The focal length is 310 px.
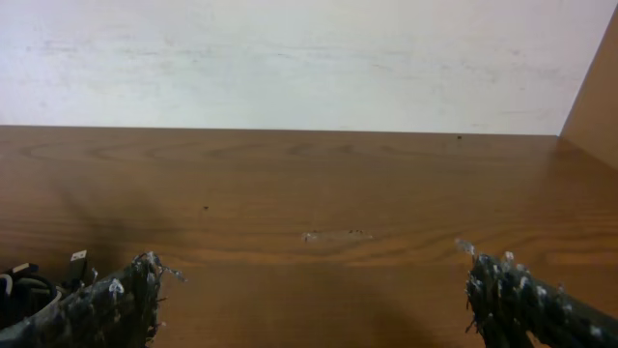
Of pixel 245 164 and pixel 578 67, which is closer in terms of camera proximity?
pixel 245 164

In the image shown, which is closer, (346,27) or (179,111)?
(346,27)

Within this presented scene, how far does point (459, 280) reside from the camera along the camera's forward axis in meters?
0.313

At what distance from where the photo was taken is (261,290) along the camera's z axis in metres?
0.294

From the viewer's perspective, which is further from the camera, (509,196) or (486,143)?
(486,143)

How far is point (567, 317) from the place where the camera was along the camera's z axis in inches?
2.42

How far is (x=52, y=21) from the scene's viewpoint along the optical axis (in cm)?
51.1

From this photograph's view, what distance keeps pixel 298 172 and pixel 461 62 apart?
365 millimetres

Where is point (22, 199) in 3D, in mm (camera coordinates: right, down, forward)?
(-363, 35, 397)

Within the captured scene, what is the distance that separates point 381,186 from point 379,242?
12.1 cm

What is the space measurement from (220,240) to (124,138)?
34.2 centimetres

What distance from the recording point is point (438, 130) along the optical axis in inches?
24.87

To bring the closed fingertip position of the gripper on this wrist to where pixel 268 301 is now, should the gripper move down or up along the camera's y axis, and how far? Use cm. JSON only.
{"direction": "down", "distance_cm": 8.2}

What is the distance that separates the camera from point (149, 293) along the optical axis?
9.0 centimetres

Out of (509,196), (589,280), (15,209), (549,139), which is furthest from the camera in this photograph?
(549,139)

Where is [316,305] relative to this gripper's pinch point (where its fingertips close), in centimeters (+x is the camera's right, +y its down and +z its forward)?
(1.0, 8.5, 18.7)

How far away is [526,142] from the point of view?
0.617 metres

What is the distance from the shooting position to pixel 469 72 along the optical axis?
57.6 centimetres

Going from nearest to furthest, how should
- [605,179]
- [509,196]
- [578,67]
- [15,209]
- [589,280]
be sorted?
[589,280], [15,209], [509,196], [605,179], [578,67]

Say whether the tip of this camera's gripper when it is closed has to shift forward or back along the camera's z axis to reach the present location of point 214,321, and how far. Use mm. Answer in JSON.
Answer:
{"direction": "forward", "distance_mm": 170}

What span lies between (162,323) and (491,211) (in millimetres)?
408

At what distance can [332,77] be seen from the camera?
1.874 feet

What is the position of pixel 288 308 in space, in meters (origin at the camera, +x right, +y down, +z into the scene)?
(-0.016, 0.122, 0.279)

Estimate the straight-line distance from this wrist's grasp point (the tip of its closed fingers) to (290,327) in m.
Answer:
0.194

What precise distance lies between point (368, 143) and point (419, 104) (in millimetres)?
131

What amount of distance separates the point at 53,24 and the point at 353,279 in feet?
2.018

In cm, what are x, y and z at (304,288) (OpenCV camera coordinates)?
(-0.1, 11.1, 29.8)
